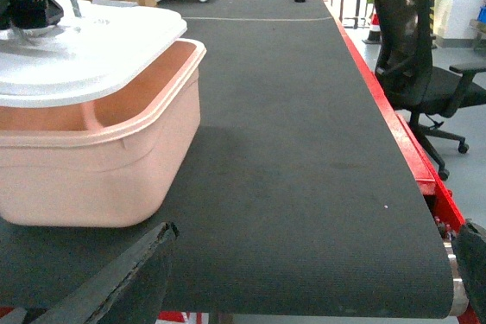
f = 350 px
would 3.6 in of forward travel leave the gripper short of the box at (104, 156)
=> Yes
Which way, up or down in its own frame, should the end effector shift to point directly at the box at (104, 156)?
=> Down
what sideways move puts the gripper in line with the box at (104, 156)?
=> Left: 179 mm
